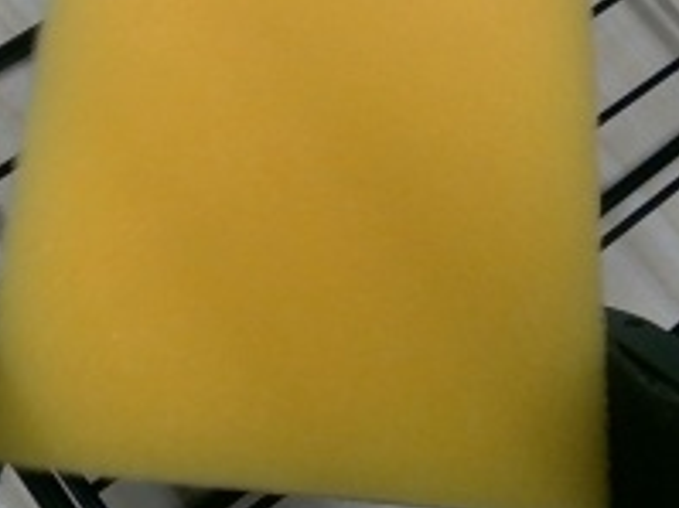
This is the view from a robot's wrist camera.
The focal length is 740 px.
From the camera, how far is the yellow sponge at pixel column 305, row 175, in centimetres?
7.9 centimetres.
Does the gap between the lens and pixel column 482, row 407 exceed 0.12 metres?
Nope.
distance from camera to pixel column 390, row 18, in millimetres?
83 millimetres.
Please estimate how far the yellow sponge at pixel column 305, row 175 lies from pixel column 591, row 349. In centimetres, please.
3.5 centimetres.
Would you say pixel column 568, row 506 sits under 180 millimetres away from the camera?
Yep.
